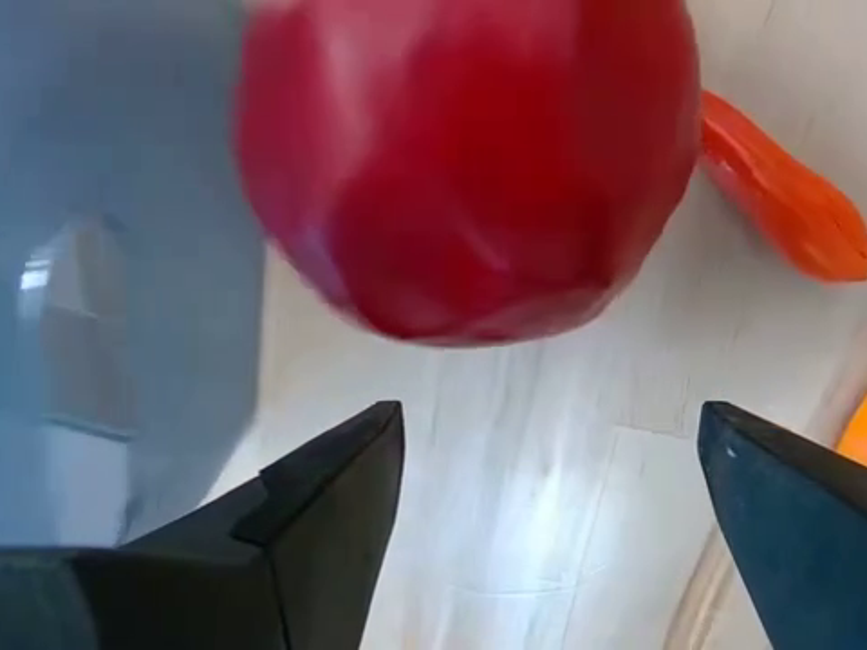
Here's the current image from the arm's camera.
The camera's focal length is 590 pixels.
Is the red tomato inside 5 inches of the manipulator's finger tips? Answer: Yes.
